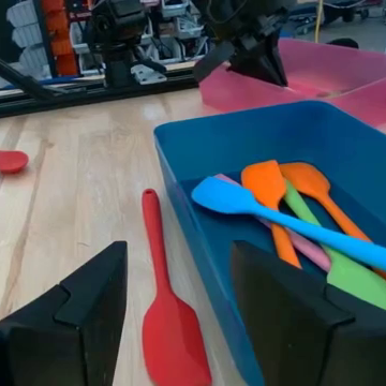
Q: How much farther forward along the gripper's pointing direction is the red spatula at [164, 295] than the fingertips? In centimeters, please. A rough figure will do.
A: 12
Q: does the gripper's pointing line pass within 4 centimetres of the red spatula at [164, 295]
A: No.
